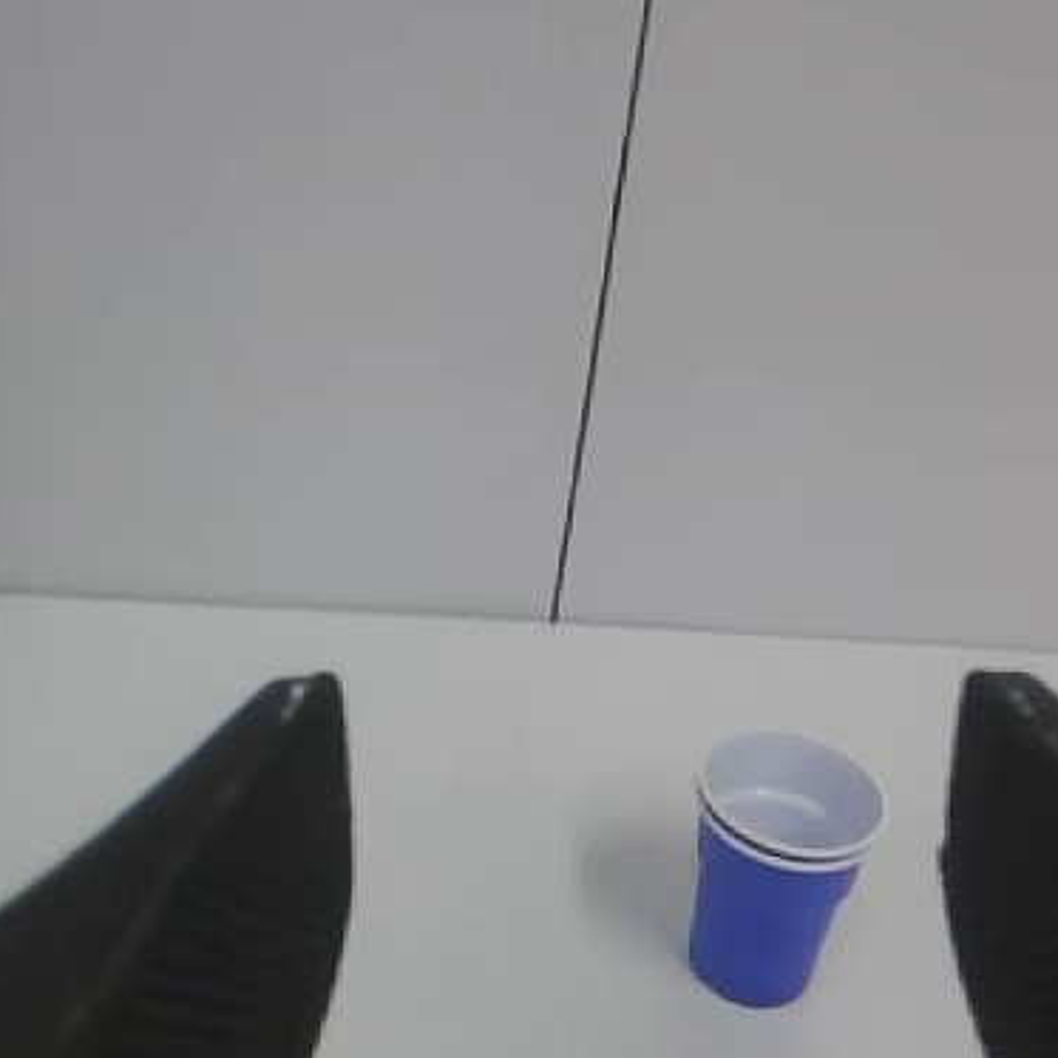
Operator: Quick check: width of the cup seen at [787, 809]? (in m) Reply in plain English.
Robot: The real width of the cup seen at [787, 809] is roughly 0.058 metres.
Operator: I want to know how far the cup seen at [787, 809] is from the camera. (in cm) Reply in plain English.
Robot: Seen from the camera, the cup seen at [787, 809] lies at a depth of 56.5 centimetres.
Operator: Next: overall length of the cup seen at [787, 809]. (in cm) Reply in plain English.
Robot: Judging from the image, the cup seen at [787, 809] is about 10.1 centimetres long.
